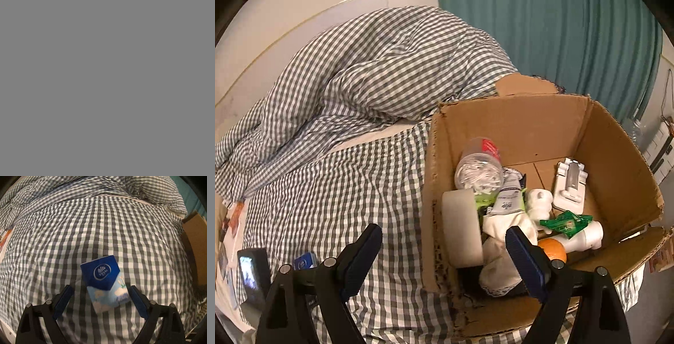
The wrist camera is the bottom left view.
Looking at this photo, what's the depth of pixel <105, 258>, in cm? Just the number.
11.3
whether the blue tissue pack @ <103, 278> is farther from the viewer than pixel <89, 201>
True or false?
false
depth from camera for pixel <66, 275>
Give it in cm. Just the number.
12.9
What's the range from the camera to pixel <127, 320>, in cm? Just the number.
9.8
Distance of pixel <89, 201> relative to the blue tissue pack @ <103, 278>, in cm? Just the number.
28.4
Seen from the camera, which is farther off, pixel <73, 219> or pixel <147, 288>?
pixel <73, 219>
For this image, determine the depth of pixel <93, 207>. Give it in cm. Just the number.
20.8
